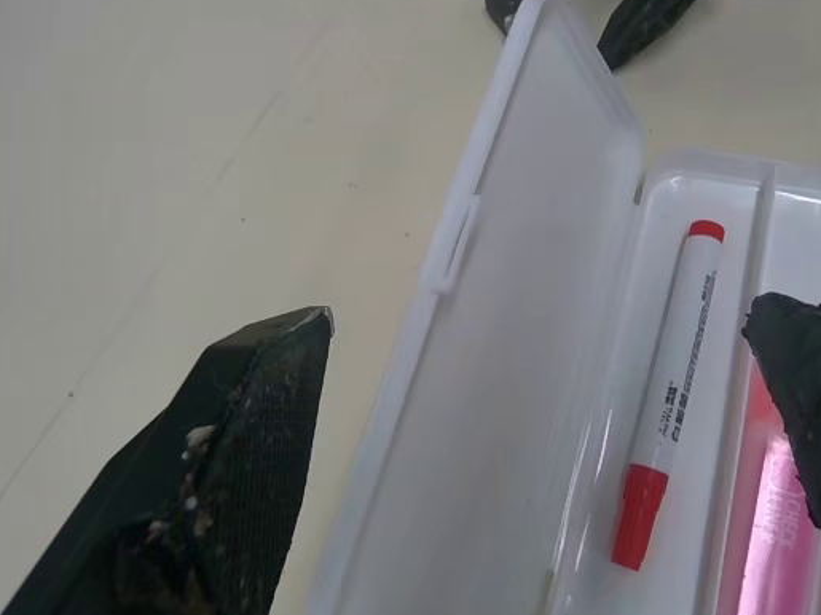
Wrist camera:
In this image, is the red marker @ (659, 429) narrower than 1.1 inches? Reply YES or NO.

YES.

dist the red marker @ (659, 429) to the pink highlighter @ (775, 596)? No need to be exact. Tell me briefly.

~2 inches

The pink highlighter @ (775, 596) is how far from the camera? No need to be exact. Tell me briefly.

About 7 inches from the camera.

